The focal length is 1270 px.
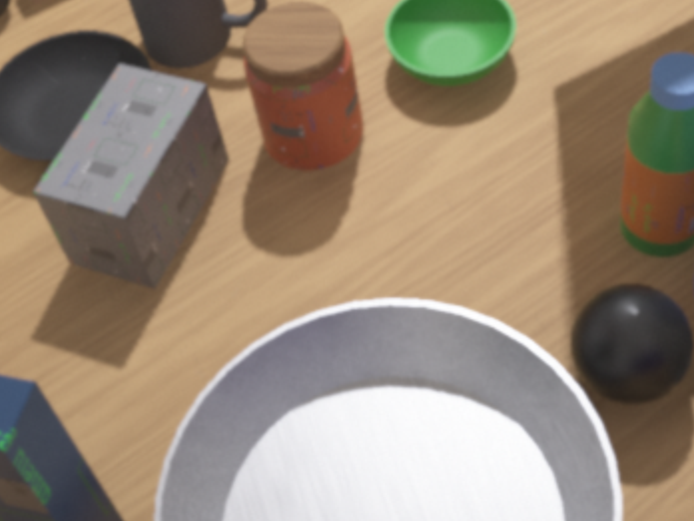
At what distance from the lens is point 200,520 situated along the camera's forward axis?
0.693 meters

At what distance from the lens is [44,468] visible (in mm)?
603

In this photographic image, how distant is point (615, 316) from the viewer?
26.78 inches

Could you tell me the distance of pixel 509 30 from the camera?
2.845 ft

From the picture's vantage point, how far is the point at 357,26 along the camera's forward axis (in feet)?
3.009

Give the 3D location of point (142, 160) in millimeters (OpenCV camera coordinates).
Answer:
(-124, -60, 766)

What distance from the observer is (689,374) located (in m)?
0.728

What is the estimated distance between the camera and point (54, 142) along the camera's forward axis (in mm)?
882

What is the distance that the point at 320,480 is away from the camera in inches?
28.11

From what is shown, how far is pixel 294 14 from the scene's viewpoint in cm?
79.3
